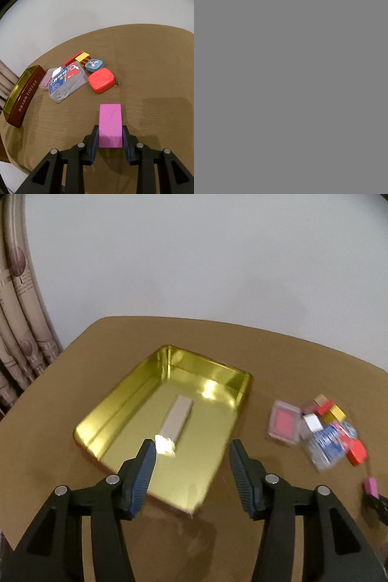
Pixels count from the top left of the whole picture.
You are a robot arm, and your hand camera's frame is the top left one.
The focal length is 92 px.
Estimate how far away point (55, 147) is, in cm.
14.1
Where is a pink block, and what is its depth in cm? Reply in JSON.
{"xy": [110, 124], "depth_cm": 11.1}
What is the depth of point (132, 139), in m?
0.09
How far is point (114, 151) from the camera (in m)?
0.12
